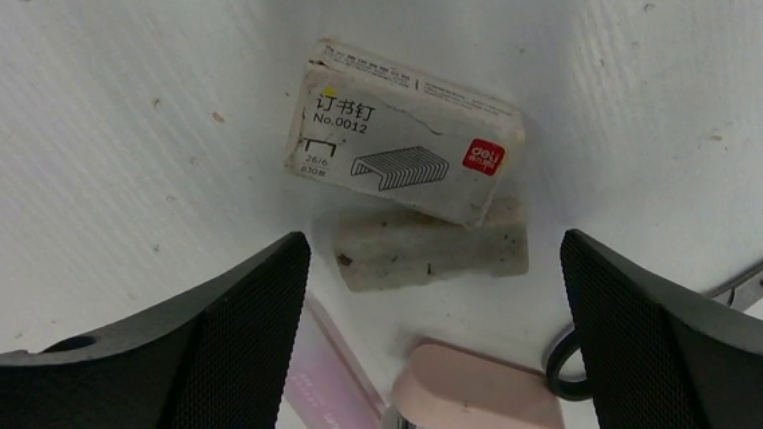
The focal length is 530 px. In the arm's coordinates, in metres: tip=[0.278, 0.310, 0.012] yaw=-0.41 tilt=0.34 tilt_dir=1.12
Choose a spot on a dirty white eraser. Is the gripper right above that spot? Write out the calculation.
Dirty white eraser: at (429, 247)
Going straight down, the gripper lands at: (433, 227)
Gap right in the image: about -0.001 m
Gap up in the image: about -0.005 m
Image right, in the arm's axes = (cos(yaw), sin(yaw)) = (cos(-0.41), sin(-0.41)) = (0.917, -0.399)
Image up, in the arm's axes = (-sin(yaw), cos(yaw)) = (0.399, 0.917)
Move = gap right * image right + gap up * image up = -0.001 * (0.917, -0.399) + (-0.005) * (0.399, 0.917) = (-0.003, -0.004) m
Goal = tip + move = (0.278, 0.310) + (-0.003, -0.004) = (0.275, 0.306) m
Length of the move = sqrt((-0.003)^2 + (-0.004)^2) = 0.005 m
Lined up (within 0.02 m)? 0.005 < 0.02, so yes
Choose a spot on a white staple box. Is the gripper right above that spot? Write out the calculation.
White staple box: at (402, 145)
Going straight down, the gripper lands at: (433, 227)
Gap right in the image: about -0.007 m
Gap up in the image: about 0.032 m
Image right, in the arm's axes = (cos(yaw), sin(yaw)) = (cos(-0.41), sin(-0.41)) = (0.917, -0.399)
Image up, in the arm's axes = (-sin(yaw), cos(yaw)) = (0.399, 0.917)
Move = gap right * image right + gap up * image up = -0.007 * (0.917, -0.399) + 0.032 * (0.399, 0.917) = (0.006, 0.032) m
Goal = tip + move = (0.278, 0.310) + (0.006, 0.032) = (0.284, 0.342) m
Length of the move = sqrt(0.006^2 + 0.032^2) = 0.033 m
Lined up (within 0.02 m)? 0.033 >= 0.02, so no
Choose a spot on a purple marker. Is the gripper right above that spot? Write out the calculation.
Purple marker: at (335, 390)
Going straight down, the gripper lands at: (433, 227)
Gap right in the image: about -0.035 m
Gap up in the image: about -0.068 m
Image right, in the arm's axes = (cos(yaw), sin(yaw)) = (cos(-0.41), sin(-0.41)) = (0.917, -0.399)
Image up, in the arm's axes = (-sin(yaw), cos(yaw)) = (0.399, 0.917)
Move = gap right * image right + gap up * image up = -0.035 * (0.917, -0.399) + (-0.068) * (0.399, 0.917) = (-0.059, -0.048) m
Goal = tip + move = (0.278, 0.310) + (-0.059, -0.048) = (0.219, 0.262) m
Length of the move = sqrt((-0.059)^2 + (-0.048)^2) = 0.076 m
Lined up (within 0.02 m)? 0.076 >= 0.02, so no
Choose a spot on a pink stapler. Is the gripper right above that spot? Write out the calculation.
Pink stapler: at (489, 424)
Going straight down, the gripper lands at: (433, 227)
Gap right in the image: about 0.018 m
Gap up in the image: about -0.066 m
Image right, in the arm's axes = (cos(yaw), sin(yaw)) = (cos(-0.41), sin(-0.41)) = (0.917, -0.399)
Image up, in the arm's axes = (-sin(yaw), cos(yaw)) = (0.399, 0.917)
Move = gap right * image right + gap up * image up = 0.018 * (0.917, -0.399) + (-0.066) * (0.399, 0.917) = (-0.010, -0.068) m
Goal = tip + move = (0.278, 0.310) + (-0.010, -0.068) = (0.268, 0.242) m
Length of the move = sqrt((-0.010)^2 + (-0.068)^2) = 0.069 m
Lined up (within 0.02 m)? 0.069 >= 0.02, so no
